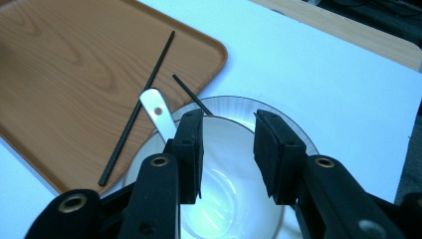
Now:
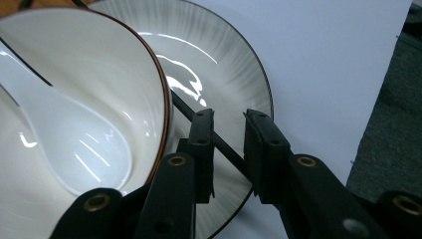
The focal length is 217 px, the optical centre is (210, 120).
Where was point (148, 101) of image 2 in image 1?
[246, 172]
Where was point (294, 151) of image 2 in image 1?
hidden
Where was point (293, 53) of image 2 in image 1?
[333, 142]
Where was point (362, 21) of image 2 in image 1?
[382, 122]
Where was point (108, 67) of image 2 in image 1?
[220, 147]
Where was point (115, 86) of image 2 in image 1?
[220, 158]
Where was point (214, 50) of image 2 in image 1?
hidden
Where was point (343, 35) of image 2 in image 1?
[369, 131]
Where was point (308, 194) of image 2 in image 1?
on the gripper
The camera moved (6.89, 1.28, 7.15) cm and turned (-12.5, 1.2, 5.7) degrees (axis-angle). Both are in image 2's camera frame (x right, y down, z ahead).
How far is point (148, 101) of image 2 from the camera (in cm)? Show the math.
In image 1: (246, 172)
Lens distortion: small
With the camera's turn undone = (246, 172) rotated by (12.5, -1.2, -5.7) degrees = (243, 120)
Disparity in x = 243 - 148 = 95 px
Pixels from centre = 243 - 210 = 33 px
Depth = (focal length · move right - pixels from centre · move ahead) / disparity = (217 · 6.89 - 33 · 7.15) / 95 = (1495.13 - 235.95) / 95 = 1259.18 / 95 = 13.3 cm
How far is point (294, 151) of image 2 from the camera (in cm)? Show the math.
In image 1: hidden, so can't triangulate
Depth by eye ≈ 15.7 cm
